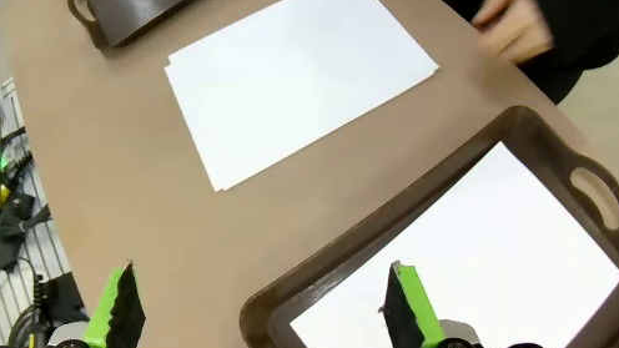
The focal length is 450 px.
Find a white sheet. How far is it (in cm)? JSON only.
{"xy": [276, 80], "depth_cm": 56.4}
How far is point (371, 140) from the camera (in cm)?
49.8
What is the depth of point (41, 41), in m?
0.727
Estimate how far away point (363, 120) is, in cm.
51.1
